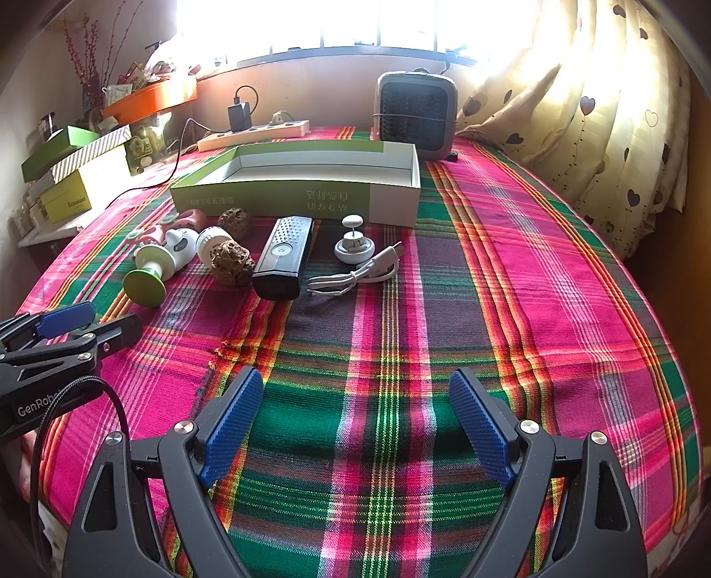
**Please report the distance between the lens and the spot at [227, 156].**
11.7 inches.

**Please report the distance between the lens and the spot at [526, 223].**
9.1 inches.

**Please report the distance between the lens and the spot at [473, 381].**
3.7 inches.

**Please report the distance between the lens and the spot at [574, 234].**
8.9 inches.

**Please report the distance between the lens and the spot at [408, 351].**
5.2 inches.

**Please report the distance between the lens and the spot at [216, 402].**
3.2 inches.

